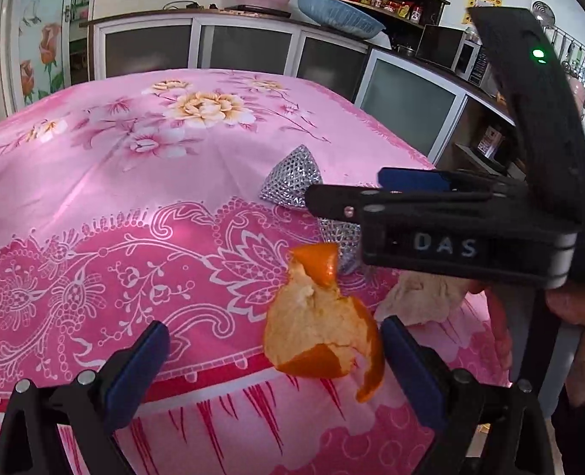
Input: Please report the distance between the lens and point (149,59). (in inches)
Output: approximately 30.7 inches
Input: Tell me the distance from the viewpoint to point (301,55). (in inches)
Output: approximately 41.8 inches
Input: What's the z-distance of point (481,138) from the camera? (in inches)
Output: approximately 39.0 inches
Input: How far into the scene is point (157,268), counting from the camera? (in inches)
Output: approximately 5.4 inches
